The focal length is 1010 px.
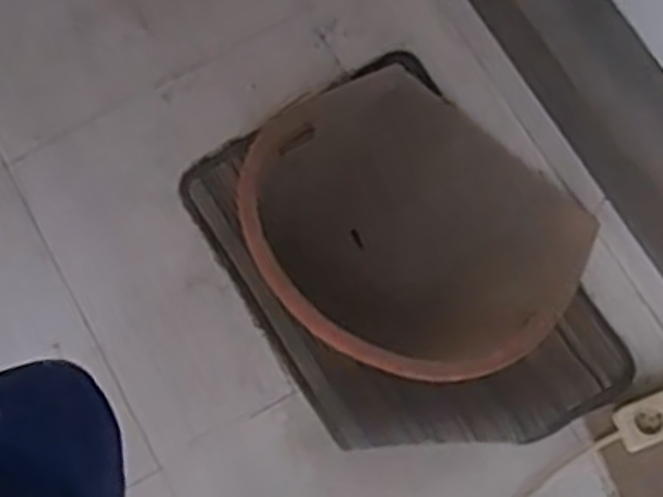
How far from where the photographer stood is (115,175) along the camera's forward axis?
142.9 centimetres

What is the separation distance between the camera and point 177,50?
1.448m

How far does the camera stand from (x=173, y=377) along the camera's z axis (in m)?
1.355

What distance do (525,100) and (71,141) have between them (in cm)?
64.3

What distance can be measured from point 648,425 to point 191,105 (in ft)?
2.485

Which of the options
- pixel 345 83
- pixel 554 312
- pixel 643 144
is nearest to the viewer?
pixel 643 144

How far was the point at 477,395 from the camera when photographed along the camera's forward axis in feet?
4.233

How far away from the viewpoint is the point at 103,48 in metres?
1.474

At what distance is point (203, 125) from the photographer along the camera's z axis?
143.0cm

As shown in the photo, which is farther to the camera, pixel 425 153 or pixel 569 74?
pixel 425 153

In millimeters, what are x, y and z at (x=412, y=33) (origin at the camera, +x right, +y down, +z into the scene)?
(118, -316, 1473)

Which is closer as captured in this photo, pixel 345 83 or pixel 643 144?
pixel 643 144

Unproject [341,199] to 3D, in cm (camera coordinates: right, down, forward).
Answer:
(1.4, -6.7, 137.1)

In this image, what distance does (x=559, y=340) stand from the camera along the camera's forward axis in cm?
129.6

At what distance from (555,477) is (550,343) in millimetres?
169

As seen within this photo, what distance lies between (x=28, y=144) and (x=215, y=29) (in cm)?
31.2

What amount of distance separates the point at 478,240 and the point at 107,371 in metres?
0.528

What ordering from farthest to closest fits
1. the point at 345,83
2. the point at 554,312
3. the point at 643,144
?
the point at 345,83 > the point at 554,312 > the point at 643,144

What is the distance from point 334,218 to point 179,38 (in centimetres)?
35.2

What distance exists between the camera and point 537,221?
1303mm

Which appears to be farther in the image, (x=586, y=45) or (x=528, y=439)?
(x=528, y=439)

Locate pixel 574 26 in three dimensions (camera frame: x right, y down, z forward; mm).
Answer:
(273, -249, 1120)

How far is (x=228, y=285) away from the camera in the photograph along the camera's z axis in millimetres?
1368
